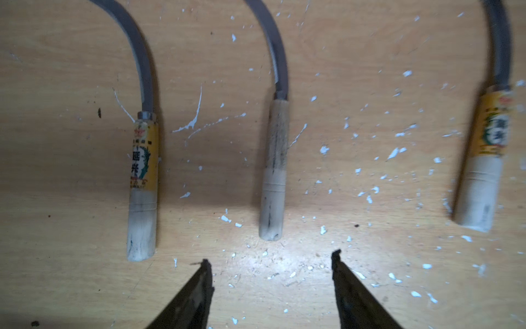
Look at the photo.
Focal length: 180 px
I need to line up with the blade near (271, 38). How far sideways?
Roughly 2 mm right for the blade near (271, 38).
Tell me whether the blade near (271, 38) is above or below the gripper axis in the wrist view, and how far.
That's 113 mm up, gripper frame.
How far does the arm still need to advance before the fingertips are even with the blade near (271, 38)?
About 166 mm.
